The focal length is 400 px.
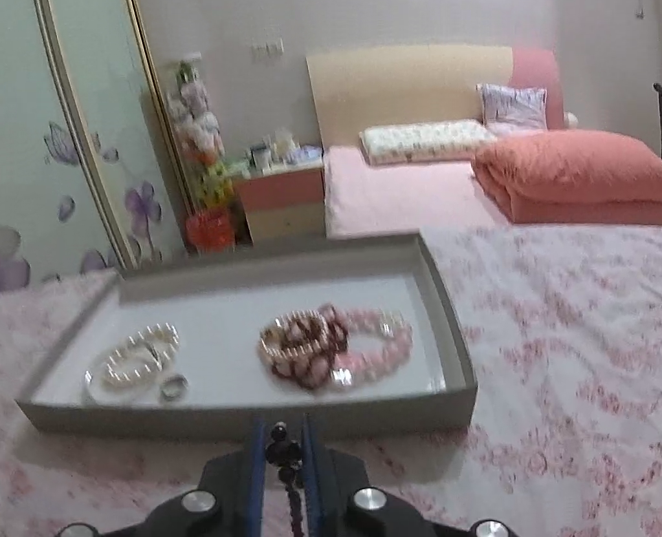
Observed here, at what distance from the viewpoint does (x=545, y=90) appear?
195.6cm

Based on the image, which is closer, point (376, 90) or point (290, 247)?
point (290, 247)

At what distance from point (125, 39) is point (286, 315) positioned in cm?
220.6

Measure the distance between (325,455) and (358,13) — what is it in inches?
93.12

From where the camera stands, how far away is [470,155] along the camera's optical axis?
175.6cm

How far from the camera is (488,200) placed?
4.450 ft

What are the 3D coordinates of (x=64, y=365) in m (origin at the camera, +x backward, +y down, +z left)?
(-0.293, 0.081, 0.240)

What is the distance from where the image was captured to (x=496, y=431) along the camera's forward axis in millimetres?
206

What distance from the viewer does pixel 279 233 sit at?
215.4cm

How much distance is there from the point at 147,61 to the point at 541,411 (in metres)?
2.479

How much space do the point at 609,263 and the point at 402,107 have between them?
1.954 meters

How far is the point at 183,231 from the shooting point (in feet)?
7.507

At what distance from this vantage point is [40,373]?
0.854ft

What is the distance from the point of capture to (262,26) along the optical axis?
6.368 feet

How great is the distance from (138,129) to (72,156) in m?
0.602

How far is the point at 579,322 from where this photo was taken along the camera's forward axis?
0.279m

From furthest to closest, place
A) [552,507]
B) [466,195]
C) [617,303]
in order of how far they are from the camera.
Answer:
[466,195]
[617,303]
[552,507]

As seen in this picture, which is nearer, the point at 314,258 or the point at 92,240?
the point at 314,258

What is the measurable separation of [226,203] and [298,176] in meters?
0.467

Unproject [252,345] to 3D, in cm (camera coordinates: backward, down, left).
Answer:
(-30.8, 6.1, 6.2)

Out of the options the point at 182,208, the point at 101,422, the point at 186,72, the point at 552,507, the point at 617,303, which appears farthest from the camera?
the point at 182,208

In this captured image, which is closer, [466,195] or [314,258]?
[314,258]

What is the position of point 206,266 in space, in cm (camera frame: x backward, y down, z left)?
(-39.9, -0.4, 12.9)
